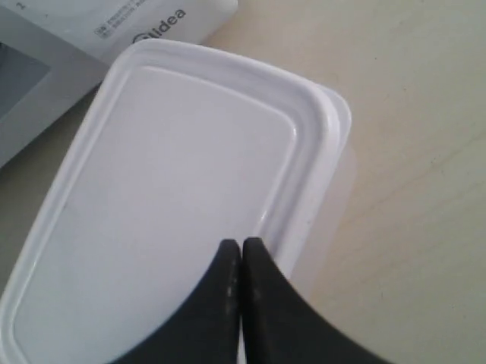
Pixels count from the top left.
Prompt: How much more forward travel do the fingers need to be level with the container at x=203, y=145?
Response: About 0.052 m

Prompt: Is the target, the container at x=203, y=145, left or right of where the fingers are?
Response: Left

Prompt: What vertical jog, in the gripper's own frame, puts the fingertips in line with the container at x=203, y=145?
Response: 0.024 m up

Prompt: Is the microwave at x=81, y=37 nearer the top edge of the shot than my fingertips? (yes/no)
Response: Yes

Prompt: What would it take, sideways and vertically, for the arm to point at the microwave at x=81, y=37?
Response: 0.080 m left, 0.066 m up

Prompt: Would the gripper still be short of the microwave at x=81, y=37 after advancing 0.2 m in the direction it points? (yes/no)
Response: No

